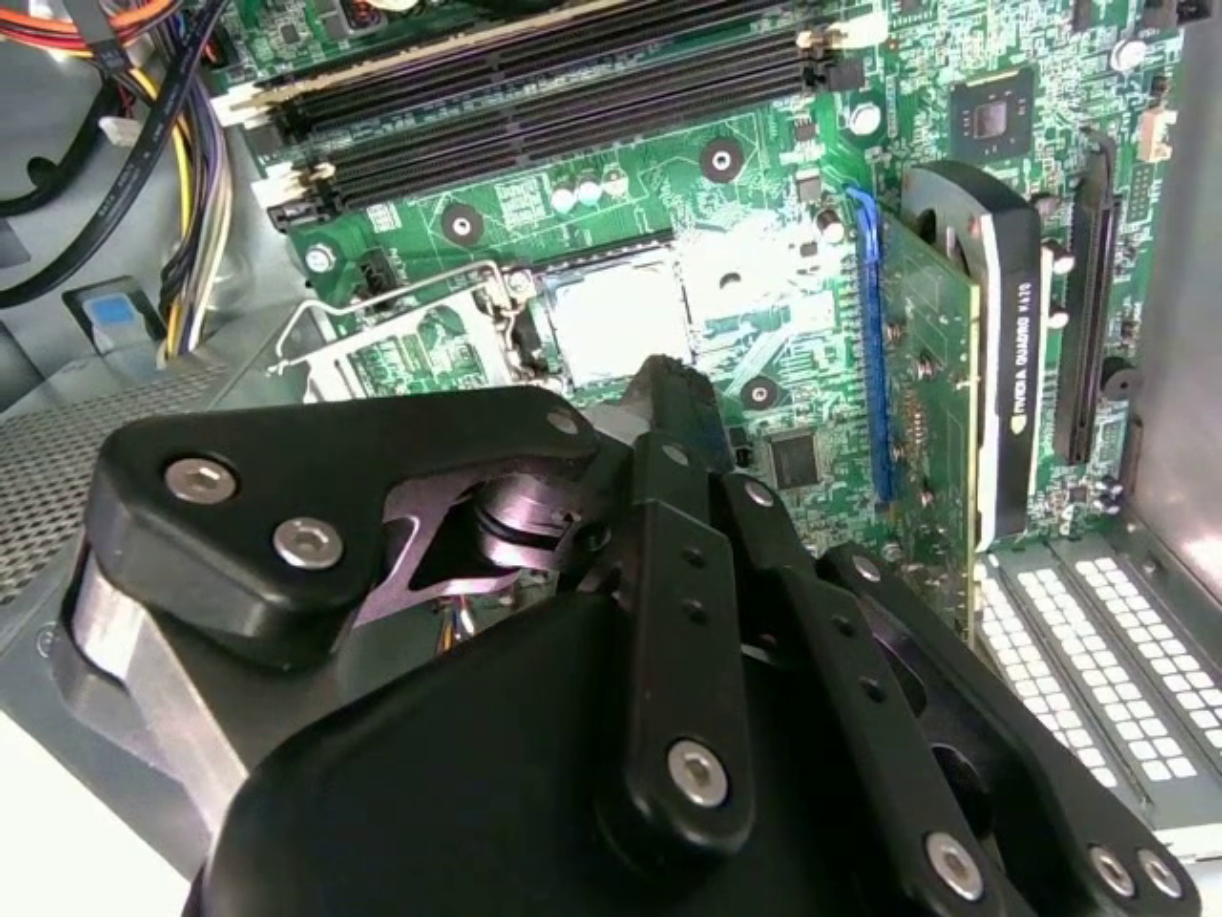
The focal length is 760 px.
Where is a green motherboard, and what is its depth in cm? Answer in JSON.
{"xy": [690, 199], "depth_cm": 21.2}
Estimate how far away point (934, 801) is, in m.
0.073
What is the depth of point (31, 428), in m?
0.202
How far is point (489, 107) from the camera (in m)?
0.197
